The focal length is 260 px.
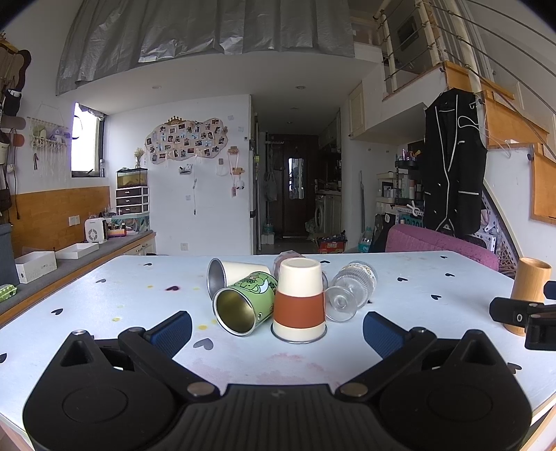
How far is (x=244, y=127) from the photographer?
2426 millimetres

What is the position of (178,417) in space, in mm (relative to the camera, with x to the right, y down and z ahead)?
(-24, 39, 50)

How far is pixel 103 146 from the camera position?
7.689 ft

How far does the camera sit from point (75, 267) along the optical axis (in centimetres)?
128.0

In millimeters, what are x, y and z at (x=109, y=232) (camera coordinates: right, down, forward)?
(-1625, -198, 2146)

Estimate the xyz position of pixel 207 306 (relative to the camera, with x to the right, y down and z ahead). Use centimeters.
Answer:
(-12.3, 9.6, 44.7)

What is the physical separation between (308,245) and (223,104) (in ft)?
7.967

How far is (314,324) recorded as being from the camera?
0.340 meters

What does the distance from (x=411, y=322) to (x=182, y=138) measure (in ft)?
8.876

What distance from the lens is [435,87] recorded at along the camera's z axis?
91.5cm

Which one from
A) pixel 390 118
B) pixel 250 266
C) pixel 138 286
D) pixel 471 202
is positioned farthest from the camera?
pixel 390 118

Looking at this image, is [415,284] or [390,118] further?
[390,118]

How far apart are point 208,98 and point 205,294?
8.424ft

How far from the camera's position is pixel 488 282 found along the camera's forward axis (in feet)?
1.642

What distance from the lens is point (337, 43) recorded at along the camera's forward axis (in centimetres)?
136.9

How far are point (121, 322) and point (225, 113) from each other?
2.559 m

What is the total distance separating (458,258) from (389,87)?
4.786 ft

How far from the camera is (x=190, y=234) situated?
266.6cm

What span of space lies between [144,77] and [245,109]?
112.2 cm

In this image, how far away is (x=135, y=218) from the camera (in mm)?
2327

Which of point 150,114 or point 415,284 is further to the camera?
point 150,114

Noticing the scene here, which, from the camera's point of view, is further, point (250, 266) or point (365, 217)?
point (365, 217)

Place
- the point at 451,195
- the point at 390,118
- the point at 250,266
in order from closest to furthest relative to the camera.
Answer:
the point at 250,266 → the point at 451,195 → the point at 390,118
